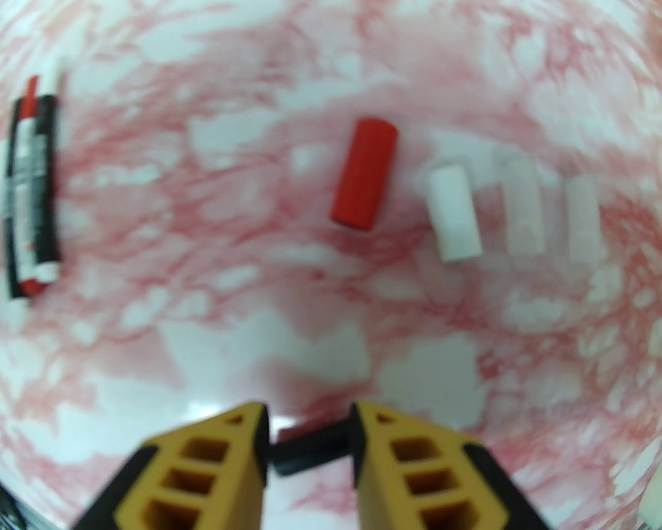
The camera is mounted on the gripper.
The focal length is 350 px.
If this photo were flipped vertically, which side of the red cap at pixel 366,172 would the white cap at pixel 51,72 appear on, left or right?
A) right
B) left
B)
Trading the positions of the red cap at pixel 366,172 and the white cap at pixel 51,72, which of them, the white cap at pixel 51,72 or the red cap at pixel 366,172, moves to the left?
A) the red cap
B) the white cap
A)
